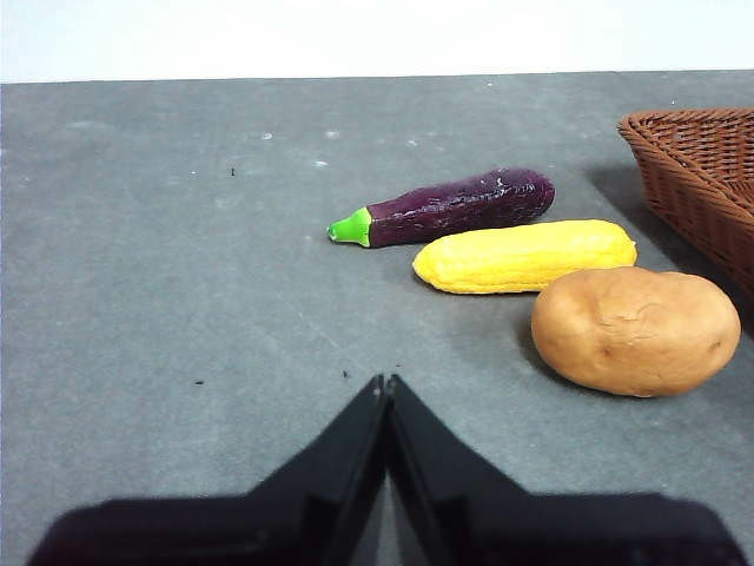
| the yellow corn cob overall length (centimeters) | 13.5 |
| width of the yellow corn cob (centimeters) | 4.2 |
